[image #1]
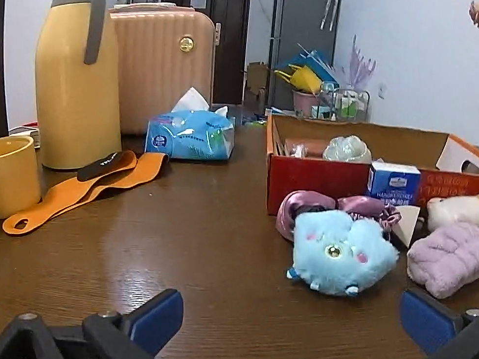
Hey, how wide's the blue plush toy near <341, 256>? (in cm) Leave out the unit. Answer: 8.9
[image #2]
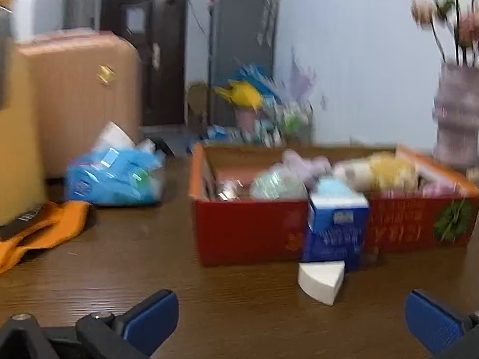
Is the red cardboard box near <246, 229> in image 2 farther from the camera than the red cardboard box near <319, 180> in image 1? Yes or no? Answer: No
